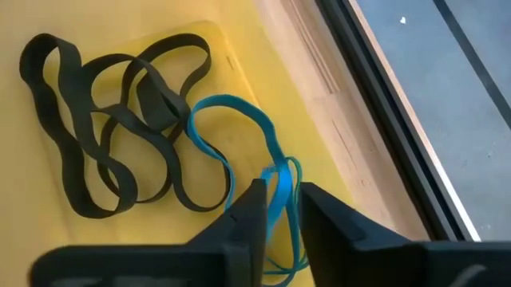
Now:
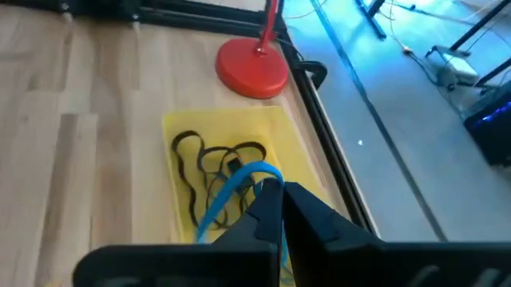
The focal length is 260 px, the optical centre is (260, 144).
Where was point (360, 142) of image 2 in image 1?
[403, 20]
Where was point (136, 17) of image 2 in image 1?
out of view
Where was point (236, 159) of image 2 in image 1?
[149, 73]
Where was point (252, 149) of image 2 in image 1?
[186, 49]
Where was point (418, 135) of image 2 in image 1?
out of view
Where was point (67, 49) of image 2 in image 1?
out of view
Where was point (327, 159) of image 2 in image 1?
[334, 40]
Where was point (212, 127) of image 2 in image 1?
[103, 23]
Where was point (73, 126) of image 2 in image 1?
out of view
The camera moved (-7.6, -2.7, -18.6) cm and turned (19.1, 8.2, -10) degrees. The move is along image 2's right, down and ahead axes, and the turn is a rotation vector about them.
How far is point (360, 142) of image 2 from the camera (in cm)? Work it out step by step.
In image 1: (403, 20)
Lens distortion: small
With the camera's turn undone = (403, 20) rotated by (-19.1, -8.2, 10) degrees = (358, 138)
Disparity in y = 138 - 142 = -4 px, too small to triangulate
Depth: about 192.0 cm
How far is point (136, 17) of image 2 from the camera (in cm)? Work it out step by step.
In image 1: out of view, so can't triangulate
Depth: about 46.6 cm
